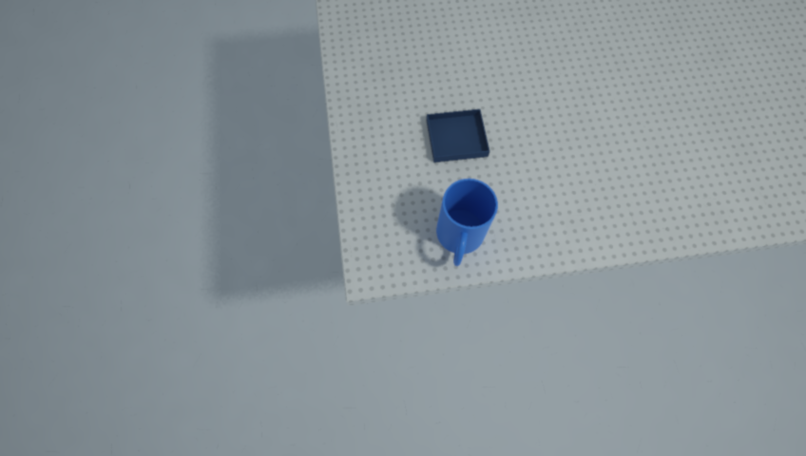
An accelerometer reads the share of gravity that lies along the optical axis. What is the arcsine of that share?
68 degrees
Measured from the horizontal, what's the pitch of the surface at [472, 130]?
0 degrees
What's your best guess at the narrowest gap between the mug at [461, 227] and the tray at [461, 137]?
9 cm
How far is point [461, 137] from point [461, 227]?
23 cm
